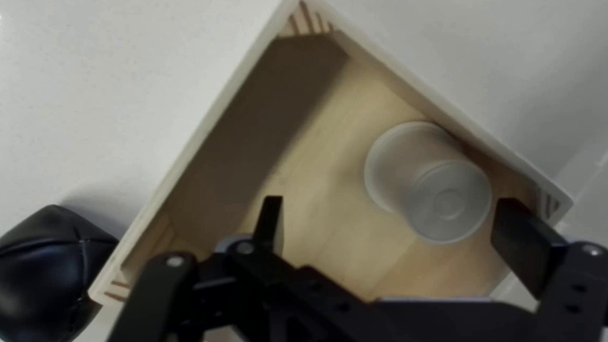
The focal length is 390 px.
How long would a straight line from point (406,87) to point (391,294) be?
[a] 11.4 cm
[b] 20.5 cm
a
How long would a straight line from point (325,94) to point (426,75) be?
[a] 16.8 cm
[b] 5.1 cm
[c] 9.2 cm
b
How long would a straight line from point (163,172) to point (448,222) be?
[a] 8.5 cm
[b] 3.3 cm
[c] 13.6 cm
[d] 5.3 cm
c
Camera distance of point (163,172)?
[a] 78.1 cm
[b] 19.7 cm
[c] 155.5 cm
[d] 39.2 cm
b
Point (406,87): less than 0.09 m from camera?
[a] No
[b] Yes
a
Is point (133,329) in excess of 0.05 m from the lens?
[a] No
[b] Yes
b
